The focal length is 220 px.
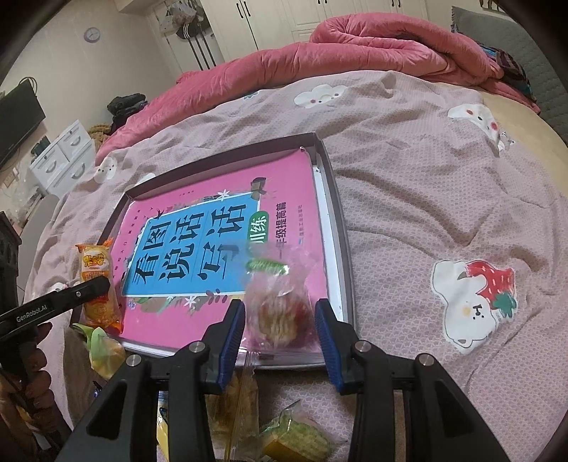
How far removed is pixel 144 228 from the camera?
0.821ft

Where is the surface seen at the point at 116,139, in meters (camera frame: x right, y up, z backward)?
(-0.557, 0.371, -0.510)

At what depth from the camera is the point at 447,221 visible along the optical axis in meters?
0.15

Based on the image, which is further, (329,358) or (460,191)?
(460,191)

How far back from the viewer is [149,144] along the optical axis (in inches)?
15.74

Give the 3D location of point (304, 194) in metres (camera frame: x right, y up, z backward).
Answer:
(0.022, 0.051, -0.201)

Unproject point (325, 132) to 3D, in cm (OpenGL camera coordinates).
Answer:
(5.5, 14.7, -24.3)

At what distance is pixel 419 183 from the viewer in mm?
164

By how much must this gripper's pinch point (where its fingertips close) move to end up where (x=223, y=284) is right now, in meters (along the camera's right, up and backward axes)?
(-0.048, 0.008, -0.042)

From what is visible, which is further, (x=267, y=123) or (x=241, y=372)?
(x=267, y=123)

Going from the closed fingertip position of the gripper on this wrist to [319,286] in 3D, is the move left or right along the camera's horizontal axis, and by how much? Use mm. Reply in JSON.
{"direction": "right", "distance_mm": 25}

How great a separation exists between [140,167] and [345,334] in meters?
0.44

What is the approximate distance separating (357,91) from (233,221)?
30.4 cm

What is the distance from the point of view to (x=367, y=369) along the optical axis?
6.3 cm

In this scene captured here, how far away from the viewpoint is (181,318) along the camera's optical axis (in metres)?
0.16

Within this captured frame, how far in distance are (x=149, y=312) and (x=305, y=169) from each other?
0.696ft

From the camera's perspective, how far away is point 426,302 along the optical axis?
0.393 feet

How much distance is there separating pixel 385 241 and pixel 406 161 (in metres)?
0.09

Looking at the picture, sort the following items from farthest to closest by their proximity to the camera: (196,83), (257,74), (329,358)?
(196,83) → (257,74) → (329,358)

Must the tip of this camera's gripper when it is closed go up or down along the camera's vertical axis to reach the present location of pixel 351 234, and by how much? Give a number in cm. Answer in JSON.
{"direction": "up", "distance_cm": 4.8}

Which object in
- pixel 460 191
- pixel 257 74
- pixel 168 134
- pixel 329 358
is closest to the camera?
pixel 329 358

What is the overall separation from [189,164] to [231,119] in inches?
6.14

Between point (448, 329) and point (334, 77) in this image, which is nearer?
point (448, 329)

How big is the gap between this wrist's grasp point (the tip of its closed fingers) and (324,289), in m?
0.03

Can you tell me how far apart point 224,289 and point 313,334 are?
84mm

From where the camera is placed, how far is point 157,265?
0.20 m

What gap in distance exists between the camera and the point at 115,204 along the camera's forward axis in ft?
1.02
